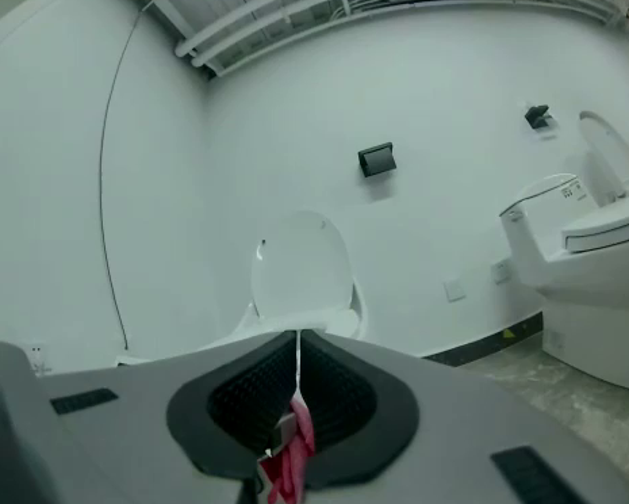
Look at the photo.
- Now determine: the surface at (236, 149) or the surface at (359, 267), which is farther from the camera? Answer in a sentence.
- Checking the surface at (236, 149) against the surface at (359, 267), the farther from the camera turns out to be the surface at (236, 149).
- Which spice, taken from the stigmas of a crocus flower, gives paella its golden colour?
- Saffron
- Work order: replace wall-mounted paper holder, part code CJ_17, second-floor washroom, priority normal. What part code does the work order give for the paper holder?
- CJ_17
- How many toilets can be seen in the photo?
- Two
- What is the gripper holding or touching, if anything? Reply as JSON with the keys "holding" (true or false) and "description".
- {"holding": true, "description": "a thin white item with something pink at its near end"}
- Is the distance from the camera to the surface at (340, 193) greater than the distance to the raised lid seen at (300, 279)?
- yes
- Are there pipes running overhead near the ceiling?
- Yes, there are.
